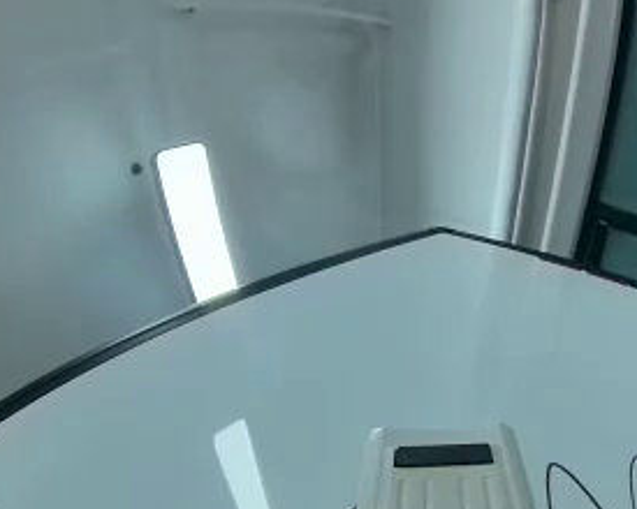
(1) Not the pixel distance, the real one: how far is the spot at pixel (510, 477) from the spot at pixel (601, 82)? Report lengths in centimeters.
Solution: 233.6
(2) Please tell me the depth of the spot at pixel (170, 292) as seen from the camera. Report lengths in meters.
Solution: 2.053
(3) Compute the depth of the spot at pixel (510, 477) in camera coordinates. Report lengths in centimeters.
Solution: 8.2
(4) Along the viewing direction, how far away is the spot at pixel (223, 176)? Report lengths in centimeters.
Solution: 212.1
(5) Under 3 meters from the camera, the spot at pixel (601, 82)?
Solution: Yes
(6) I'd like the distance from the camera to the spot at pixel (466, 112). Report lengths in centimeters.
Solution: 197.0
